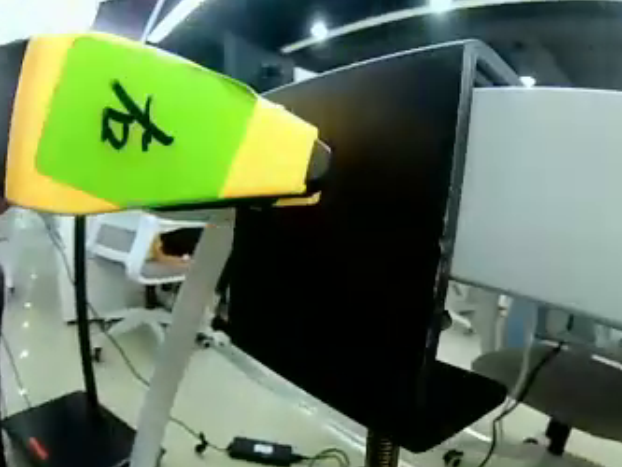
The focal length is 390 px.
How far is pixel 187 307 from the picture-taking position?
27.41 inches

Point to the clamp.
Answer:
[357,269]

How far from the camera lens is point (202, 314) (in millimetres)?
701

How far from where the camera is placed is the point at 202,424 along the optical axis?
114.0 cm

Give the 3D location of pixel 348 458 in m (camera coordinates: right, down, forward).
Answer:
(0.092, 0.668, 1.039)

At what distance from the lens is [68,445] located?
775 millimetres

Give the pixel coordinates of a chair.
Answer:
(574, 393)

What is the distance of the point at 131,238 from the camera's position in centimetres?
140.9

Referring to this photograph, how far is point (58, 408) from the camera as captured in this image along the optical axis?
92.2cm

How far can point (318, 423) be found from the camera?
1249 millimetres

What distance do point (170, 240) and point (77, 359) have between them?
2.191ft

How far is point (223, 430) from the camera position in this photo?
1.129 metres

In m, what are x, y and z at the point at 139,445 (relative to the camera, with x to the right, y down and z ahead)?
(-0.400, 0.439, 0.721)

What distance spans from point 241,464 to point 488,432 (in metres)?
0.913
